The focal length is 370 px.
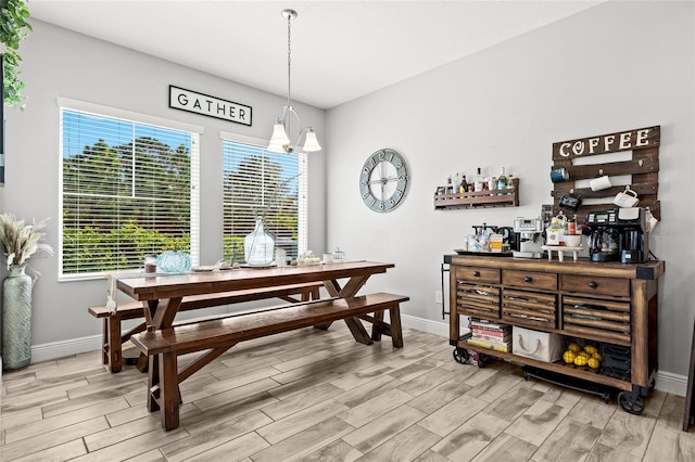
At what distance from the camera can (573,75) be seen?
114 inches

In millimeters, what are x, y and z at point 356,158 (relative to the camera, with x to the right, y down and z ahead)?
(119, -928, 4727)

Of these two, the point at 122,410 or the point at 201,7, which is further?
the point at 201,7

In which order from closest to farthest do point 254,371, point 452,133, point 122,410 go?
point 122,410 < point 254,371 < point 452,133

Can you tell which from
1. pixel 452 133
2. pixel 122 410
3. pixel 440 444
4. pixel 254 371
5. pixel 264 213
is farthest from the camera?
pixel 264 213

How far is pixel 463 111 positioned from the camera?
3.64 metres

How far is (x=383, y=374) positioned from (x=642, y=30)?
3.08 metres

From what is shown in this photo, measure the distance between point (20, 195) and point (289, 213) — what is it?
2.66 meters

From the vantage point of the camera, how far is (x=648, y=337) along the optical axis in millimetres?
2281

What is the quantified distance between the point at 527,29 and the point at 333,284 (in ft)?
9.28

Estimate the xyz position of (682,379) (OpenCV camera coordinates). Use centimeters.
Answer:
(222, 98, 244)

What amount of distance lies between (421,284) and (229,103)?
9.72ft

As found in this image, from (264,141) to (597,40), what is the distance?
11.1ft

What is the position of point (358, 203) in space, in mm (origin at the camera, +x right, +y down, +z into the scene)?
(146, -355, 4707)

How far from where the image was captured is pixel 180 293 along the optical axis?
2145 millimetres

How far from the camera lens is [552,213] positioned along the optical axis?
2.93 m

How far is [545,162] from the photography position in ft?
10.0

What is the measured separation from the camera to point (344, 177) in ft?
16.1

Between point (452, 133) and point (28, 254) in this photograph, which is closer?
point (28, 254)

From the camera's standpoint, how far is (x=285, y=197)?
15.8 ft

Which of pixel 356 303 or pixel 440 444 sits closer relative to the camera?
pixel 440 444

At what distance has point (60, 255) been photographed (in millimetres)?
3131

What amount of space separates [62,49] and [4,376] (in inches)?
104
